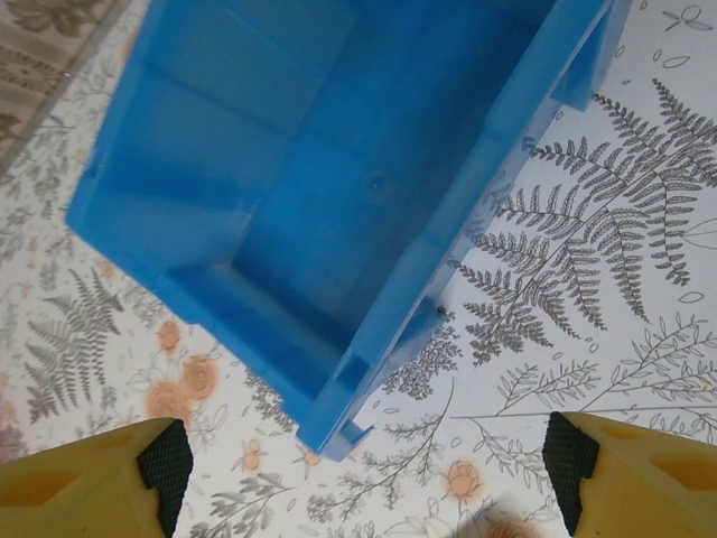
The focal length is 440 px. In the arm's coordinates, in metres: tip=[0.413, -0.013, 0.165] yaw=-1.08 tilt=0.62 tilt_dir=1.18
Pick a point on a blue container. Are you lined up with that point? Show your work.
Blue container: at (297, 156)
Going straight down, the gripper lands at: (481, 341)
Error right in the image: about -0.107 m
Error up in the image: about 0.110 m
Image right, in the arm's axes = (cos(yaw), sin(yaw)) = (cos(-1.08), sin(-1.08)) = (0.471, -0.882)
Image up, in the arm's axes = (-sin(yaw), cos(yaw)) = (0.882, 0.471)
Move = error right * image right + error up * image up = -0.107 * (0.471, -0.882) + 0.110 * (0.882, 0.471) = (0.047, 0.146) m
Goal = tip + move = (0.413, -0.013) + (0.047, 0.146) = (0.460, 0.133) m
Distance to move = sqrt(0.047^2 + 0.146^2) = 0.153 m
Lined up (within 0.02 m)? 0.153 >= 0.02, so no
